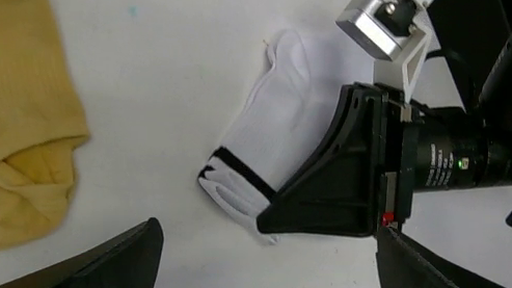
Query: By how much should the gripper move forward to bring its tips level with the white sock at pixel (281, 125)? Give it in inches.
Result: 6.6
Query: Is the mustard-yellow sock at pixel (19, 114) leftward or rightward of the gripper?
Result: left
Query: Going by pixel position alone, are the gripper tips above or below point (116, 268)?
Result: above
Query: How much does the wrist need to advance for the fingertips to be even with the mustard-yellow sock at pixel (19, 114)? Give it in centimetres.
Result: 8.1
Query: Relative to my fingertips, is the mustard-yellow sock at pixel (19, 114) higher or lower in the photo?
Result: higher
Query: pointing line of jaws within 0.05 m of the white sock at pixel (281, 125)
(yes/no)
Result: no
